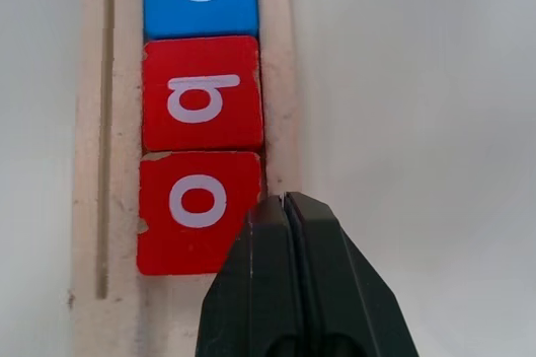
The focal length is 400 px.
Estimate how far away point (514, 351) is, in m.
0.10
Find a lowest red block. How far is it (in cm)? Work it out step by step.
Location: (196, 195)
Endpoints: (199, 152), (199, 273)
Apparent size = 273 - 152 = 121 px
True size ~ 3.0 cm
Distance = focal length * true size / apparent size = 400 * 3.0 / 121 = 9.9 cm
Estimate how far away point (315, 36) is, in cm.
12.1
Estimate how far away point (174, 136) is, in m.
0.10
